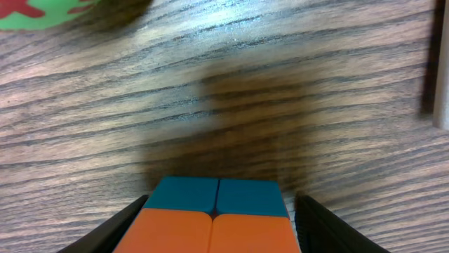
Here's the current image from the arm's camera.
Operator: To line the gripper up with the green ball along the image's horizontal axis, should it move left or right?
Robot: left
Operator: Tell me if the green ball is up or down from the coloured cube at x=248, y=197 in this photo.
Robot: up
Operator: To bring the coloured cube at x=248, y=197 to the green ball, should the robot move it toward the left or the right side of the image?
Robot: left
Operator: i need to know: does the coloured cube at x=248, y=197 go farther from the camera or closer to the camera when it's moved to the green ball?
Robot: closer
